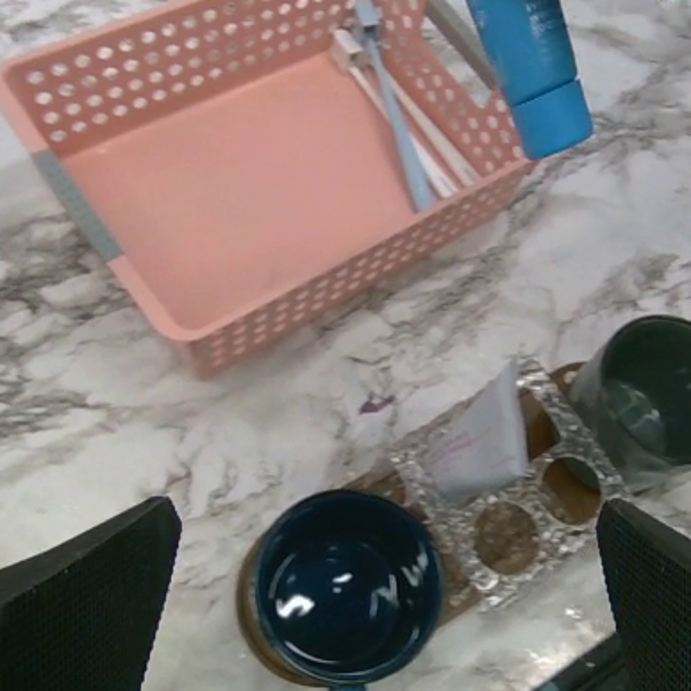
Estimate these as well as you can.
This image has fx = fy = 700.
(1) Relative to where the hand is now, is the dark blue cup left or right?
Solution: left
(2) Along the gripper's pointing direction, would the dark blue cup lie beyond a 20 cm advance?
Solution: No.
